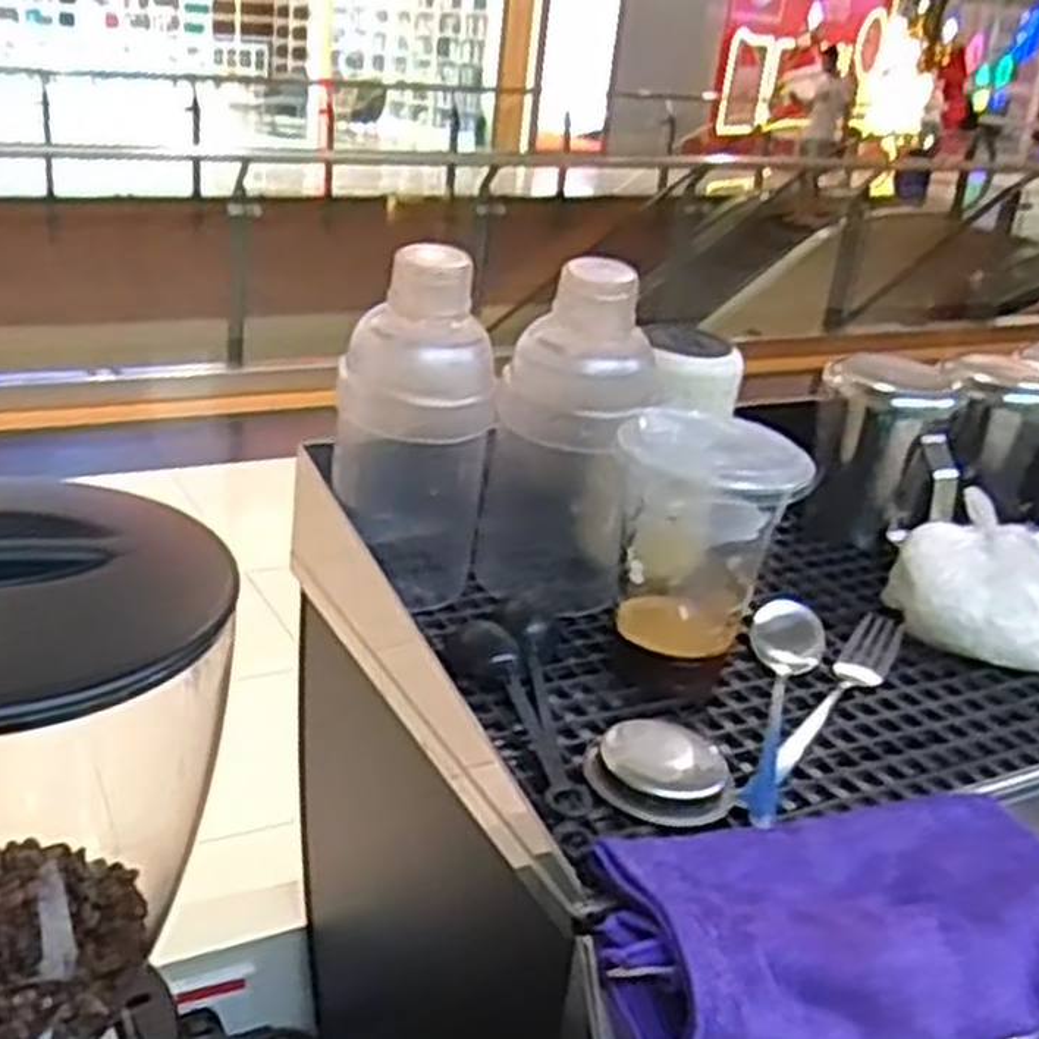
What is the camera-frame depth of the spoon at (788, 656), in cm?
59.8
